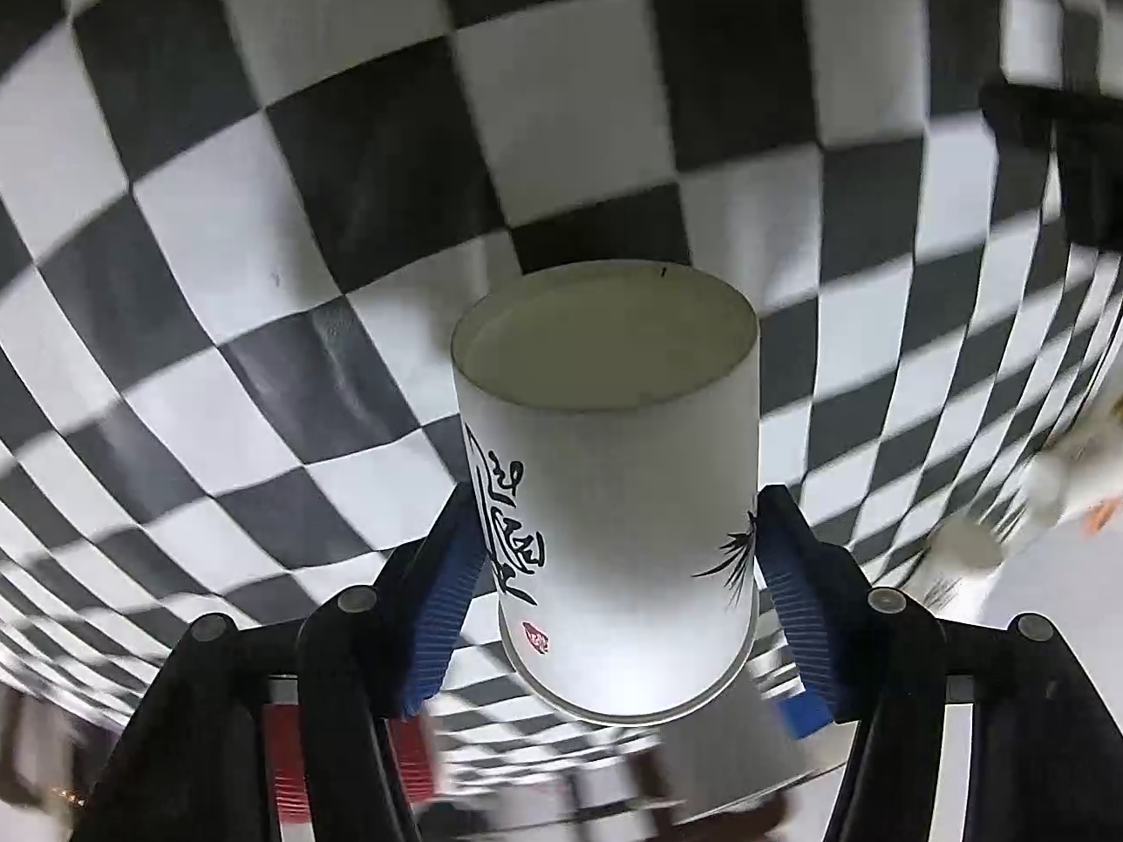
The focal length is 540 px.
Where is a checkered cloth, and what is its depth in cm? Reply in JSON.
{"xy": [293, 52], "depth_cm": 8.9}
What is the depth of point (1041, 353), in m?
0.272
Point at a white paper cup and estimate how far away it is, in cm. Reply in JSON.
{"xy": [615, 487], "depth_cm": 8.6}
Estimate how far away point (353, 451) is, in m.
0.157
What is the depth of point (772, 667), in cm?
44.4
